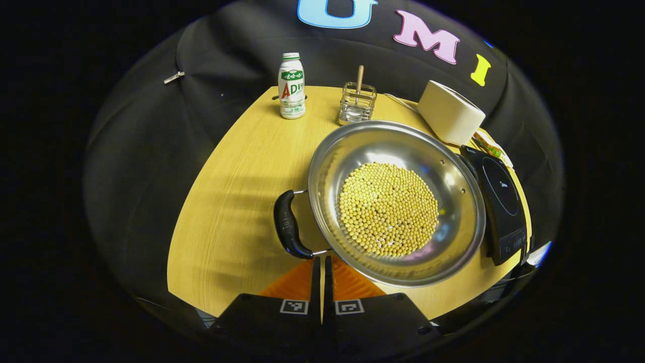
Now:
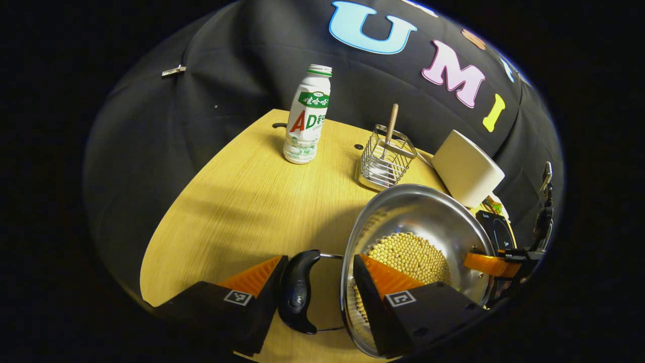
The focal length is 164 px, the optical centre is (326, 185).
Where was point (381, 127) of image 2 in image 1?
[351, 83]
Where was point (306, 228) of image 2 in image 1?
[298, 154]
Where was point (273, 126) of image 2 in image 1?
[272, 98]
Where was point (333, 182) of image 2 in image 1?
[319, 127]
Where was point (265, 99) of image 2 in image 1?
[262, 80]
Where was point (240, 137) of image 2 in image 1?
[247, 112]
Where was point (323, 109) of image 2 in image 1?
[300, 79]
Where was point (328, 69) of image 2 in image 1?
[296, 54]
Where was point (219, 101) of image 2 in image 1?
[224, 90]
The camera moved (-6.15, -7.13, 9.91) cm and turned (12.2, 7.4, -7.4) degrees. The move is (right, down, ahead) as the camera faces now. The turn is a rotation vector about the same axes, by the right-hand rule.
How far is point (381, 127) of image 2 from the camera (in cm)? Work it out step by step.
In image 1: (351, 83)
Lens distortion: too large to triangulate
Depth by eye ~ 29.8 cm
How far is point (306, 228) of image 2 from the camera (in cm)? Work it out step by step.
In image 1: (298, 154)
Lens distortion: too large to triangulate
Depth by eye ~ 19.8 cm
